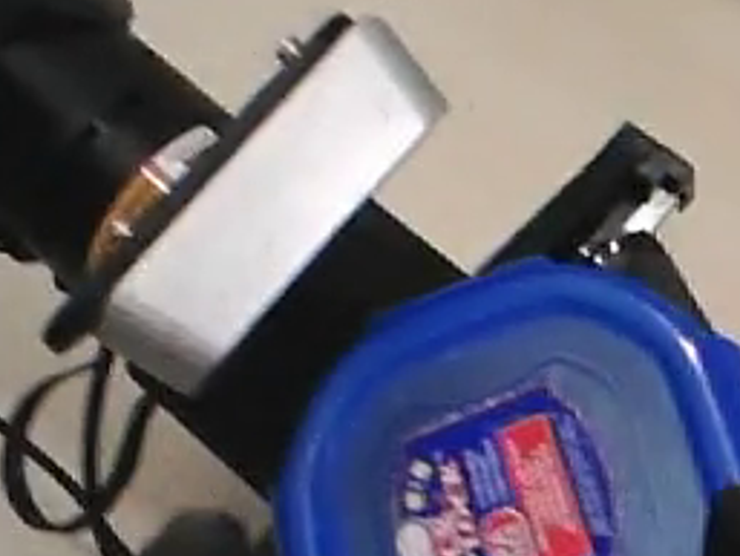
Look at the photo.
Estimate how far from the lens point (683, 148) is.
(A) 21 inches
(B) 12 inches
A
How much distance separates the camera from point (240, 27)?
(A) 3 inches
(B) 24 inches
(C) 6 inches
(D) 12 inches
B
Which object has the greater depth, point (96, 482) or point (228, 38)?
(A) point (228, 38)
(B) point (96, 482)
A
Could you tell me how far apart point (21, 375) and point (395, 1) really are?
(A) 13 inches
(B) 8 inches
B
How far does point (611, 122) lie from the point of view of this shot?
(A) 22 inches
(B) 41 inches
A
Give me the direct distance from point (611, 122) to point (96, 482).
(A) 4 inches
(B) 2 inches
(C) 9 inches
(D) 20 inches
C
Give me the depth of point (395, 1).
(A) 23 inches
(B) 5 inches
(C) 11 inches
A
Estimate how far from the lens point (21, 375) is.
(A) 21 inches
(B) 32 inches
(C) 14 inches
(D) 49 inches
A
